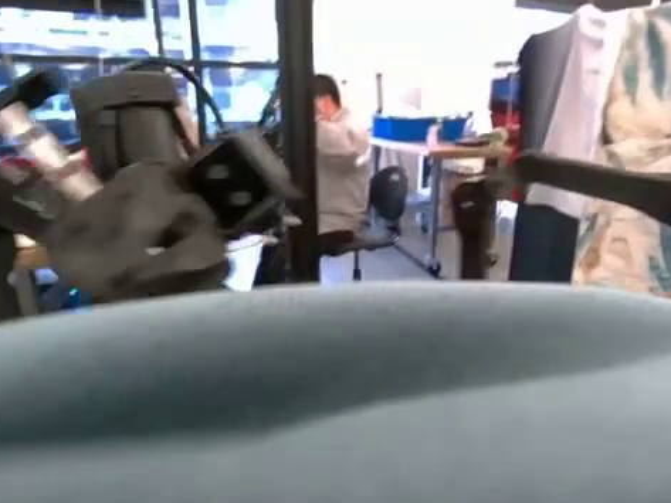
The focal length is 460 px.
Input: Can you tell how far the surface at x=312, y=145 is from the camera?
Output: 543mm.
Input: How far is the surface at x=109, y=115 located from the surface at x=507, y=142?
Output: 3292mm.
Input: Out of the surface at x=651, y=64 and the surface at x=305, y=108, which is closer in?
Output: The surface at x=305, y=108.
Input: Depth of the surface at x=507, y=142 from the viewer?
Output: 3196mm.
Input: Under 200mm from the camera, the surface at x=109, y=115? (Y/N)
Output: N.
